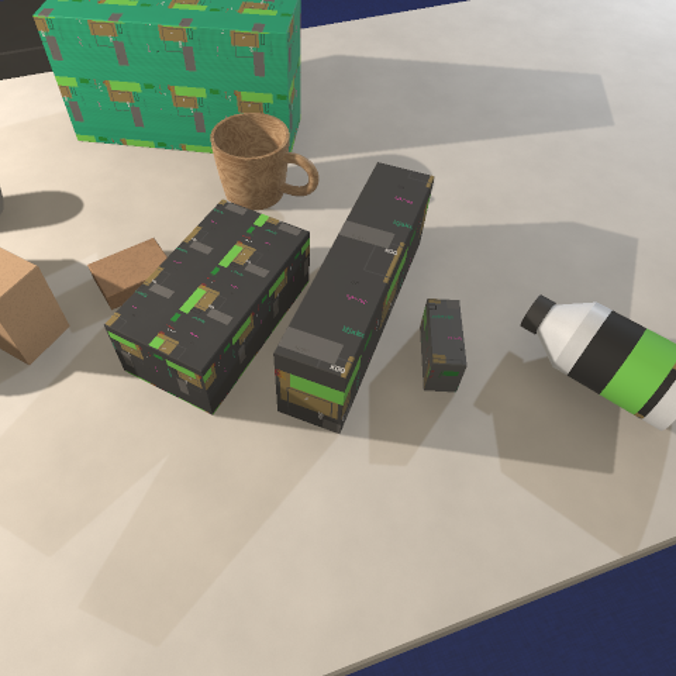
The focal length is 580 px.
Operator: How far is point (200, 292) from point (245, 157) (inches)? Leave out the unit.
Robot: 9
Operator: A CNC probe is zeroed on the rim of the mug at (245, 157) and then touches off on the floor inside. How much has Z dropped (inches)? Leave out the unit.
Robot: 2
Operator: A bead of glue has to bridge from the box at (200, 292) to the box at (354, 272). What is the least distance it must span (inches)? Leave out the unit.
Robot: 1
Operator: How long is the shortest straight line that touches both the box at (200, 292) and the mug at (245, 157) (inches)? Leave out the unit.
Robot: 2
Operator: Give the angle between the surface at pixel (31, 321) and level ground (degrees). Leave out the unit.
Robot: 90
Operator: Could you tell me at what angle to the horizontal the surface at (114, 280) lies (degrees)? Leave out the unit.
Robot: 0
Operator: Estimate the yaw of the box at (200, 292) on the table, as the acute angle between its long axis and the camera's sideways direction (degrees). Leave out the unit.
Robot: 64
